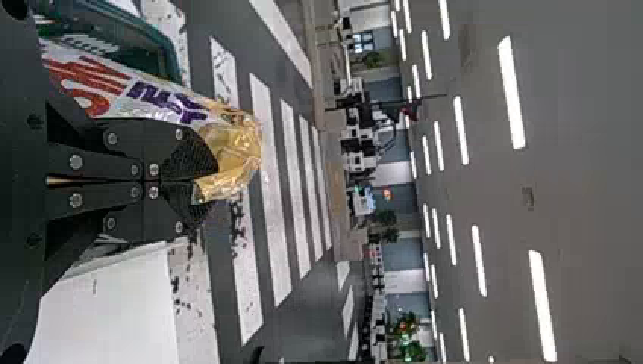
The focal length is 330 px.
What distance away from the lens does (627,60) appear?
6.742ft

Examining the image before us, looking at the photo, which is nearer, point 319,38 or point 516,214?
point 516,214

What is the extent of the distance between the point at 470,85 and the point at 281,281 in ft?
14.01

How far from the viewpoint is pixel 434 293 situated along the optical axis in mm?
11734

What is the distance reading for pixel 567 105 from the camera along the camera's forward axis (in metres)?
2.71

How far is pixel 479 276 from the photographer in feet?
19.41

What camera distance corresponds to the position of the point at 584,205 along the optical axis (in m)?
2.66

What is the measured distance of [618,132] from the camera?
219.5 centimetres

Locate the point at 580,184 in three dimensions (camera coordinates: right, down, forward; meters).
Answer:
(2.131, 0.032, 2.687)

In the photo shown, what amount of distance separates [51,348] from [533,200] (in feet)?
13.51

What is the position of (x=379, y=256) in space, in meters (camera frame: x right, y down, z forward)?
(2.528, 3.331, 14.281)

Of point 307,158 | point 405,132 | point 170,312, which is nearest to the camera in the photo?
point 170,312

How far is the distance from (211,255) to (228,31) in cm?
187.3

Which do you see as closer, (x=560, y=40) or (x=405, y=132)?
(x=560, y=40)

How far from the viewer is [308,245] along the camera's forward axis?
14.982 feet

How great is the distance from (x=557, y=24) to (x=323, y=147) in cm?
444.4

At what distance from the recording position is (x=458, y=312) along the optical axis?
8071mm

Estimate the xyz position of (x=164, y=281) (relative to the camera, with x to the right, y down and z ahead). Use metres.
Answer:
(-0.251, 0.162, 0.523)

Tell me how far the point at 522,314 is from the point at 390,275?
1022.0 centimetres

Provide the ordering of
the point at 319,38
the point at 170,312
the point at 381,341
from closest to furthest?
the point at 170,312
the point at 319,38
the point at 381,341

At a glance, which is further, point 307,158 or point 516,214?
point 307,158

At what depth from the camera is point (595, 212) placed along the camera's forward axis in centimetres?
252.7

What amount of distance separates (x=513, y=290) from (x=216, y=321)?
407.4 cm
